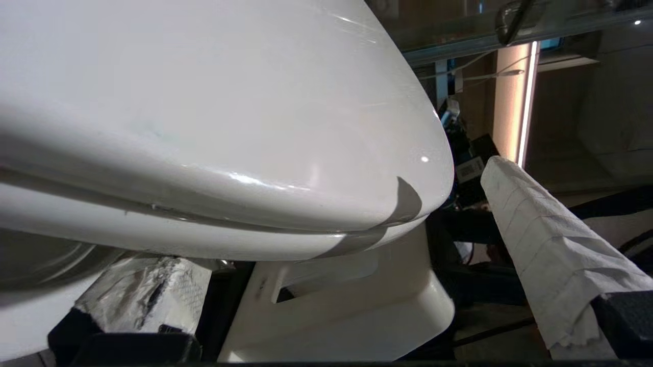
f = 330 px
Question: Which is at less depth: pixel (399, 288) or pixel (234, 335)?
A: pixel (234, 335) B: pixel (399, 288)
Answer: B

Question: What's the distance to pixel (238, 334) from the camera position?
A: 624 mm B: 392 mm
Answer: B

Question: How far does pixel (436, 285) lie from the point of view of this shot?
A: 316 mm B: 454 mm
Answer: A

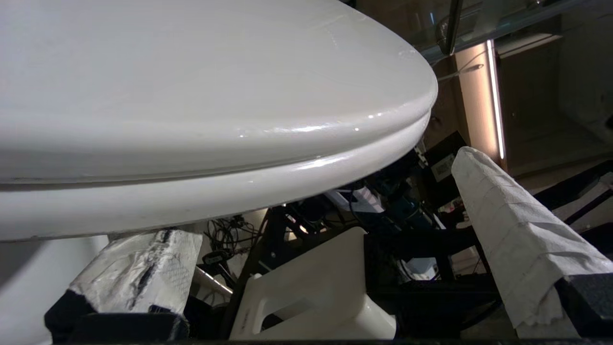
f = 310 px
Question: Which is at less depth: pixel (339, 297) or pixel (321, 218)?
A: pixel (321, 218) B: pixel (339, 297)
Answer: B

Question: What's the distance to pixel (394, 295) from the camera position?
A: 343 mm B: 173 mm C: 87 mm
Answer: A

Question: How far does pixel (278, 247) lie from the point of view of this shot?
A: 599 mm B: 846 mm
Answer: A

